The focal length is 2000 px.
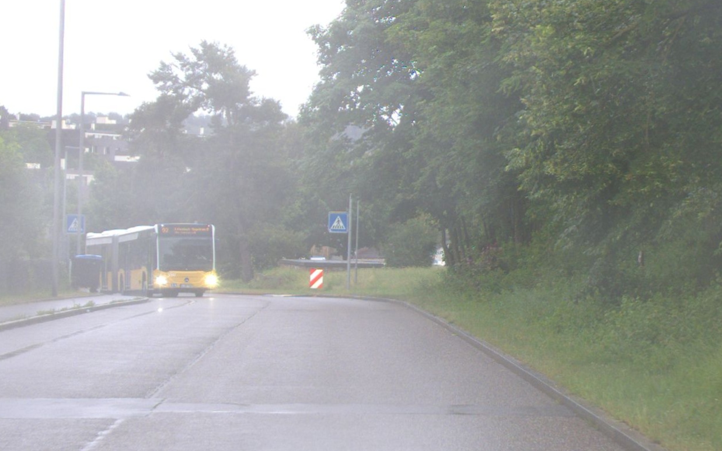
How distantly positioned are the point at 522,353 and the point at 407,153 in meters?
41.5

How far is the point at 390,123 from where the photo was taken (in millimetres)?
63355

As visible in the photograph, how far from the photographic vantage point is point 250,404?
16.6 m

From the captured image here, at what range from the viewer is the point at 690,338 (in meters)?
19.9

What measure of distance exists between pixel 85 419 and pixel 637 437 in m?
4.17

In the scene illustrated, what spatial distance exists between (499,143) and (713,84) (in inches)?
759

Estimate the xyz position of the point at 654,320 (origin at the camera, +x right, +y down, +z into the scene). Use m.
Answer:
(3.59, 1.15, 24.43)

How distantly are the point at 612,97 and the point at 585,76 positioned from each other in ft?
2.66

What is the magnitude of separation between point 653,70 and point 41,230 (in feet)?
106

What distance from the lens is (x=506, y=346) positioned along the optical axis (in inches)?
1011

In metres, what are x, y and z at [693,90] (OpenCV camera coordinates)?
(3.49, -1.40, 20.97)

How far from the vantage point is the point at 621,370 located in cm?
1869

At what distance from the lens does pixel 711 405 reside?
1468 centimetres

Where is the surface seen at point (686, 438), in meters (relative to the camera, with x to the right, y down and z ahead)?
(2.13, 1.39, 13.06)

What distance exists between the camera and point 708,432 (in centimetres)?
1321

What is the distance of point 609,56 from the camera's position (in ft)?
64.5

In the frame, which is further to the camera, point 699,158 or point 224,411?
point 699,158

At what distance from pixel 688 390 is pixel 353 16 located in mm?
47358

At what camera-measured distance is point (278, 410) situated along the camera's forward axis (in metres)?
16.1
